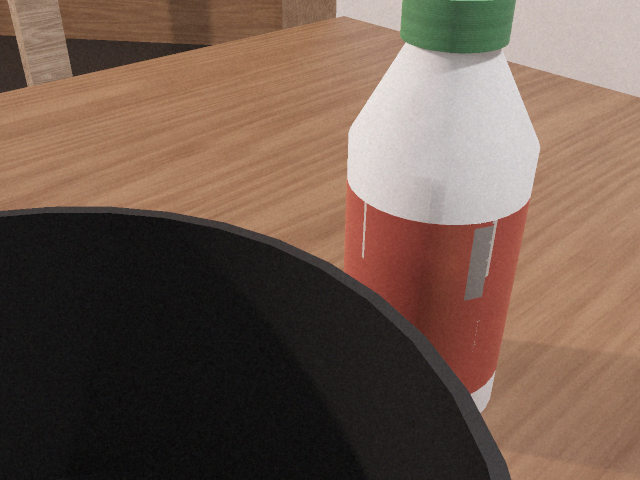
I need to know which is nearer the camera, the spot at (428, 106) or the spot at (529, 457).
the spot at (428, 106)
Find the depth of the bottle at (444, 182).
0.178 m
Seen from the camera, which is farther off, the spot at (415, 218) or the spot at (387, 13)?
the spot at (387, 13)
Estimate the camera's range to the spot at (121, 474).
0.206 m
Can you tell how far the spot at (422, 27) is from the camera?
0.173 m
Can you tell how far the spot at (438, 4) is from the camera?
0.168 m
